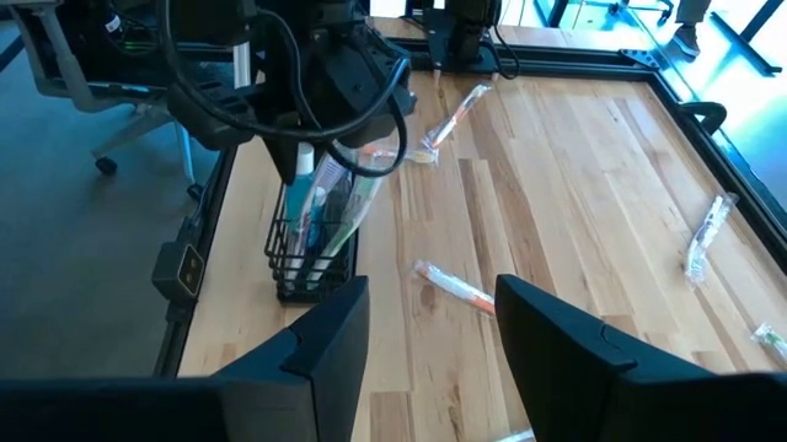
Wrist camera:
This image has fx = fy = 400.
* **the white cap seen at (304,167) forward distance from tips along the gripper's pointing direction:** 24 cm
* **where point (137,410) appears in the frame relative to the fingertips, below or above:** Below
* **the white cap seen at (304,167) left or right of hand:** Left
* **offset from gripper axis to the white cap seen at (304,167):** 9 cm left, then 2 cm down
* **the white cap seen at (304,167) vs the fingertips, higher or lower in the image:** Higher
